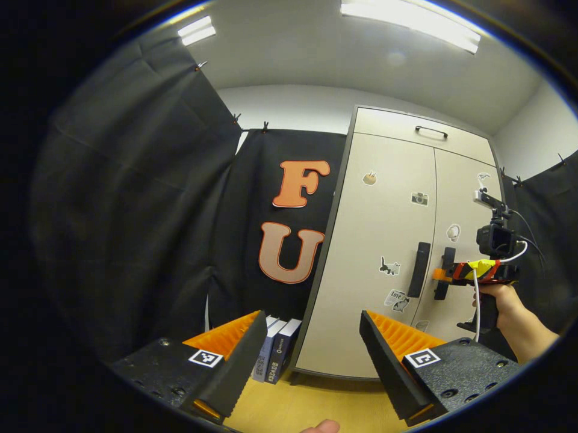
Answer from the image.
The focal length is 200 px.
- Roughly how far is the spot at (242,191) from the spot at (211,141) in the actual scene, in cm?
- Around 37.1 cm.
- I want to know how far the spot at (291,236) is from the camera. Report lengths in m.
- Around 0.964 m.
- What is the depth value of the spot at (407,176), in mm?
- Around 439 mm.
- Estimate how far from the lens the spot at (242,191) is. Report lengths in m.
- Around 1.076 m.
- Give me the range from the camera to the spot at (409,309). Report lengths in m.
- Around 0.357 m.
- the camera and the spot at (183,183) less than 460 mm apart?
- No.
